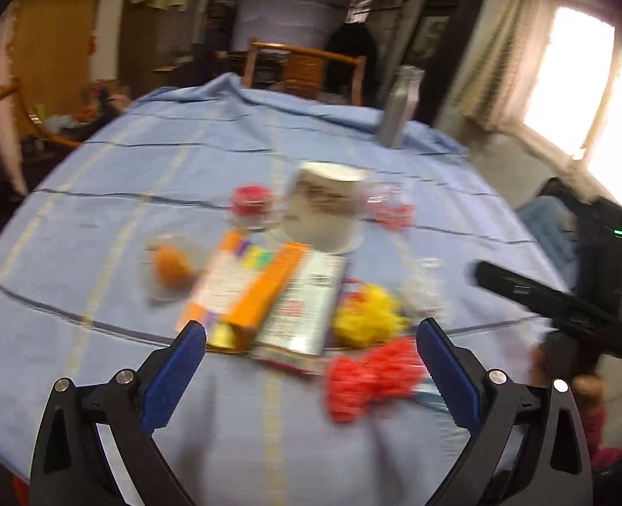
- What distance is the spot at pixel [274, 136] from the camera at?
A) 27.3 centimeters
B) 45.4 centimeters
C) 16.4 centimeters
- B) 45.4 centimeters
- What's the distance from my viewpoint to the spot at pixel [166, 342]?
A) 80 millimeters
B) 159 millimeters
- B) 159 millimeters
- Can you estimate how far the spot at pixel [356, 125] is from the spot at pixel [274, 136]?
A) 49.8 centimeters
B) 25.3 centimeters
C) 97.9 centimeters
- B) 25.3 centimeters
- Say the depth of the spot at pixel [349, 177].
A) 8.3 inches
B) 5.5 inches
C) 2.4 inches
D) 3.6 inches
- A) 8.3 inches
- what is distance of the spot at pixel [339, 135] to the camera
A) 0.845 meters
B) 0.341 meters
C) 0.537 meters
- C) 0.537 meters
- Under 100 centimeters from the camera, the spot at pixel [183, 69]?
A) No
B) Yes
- A) No
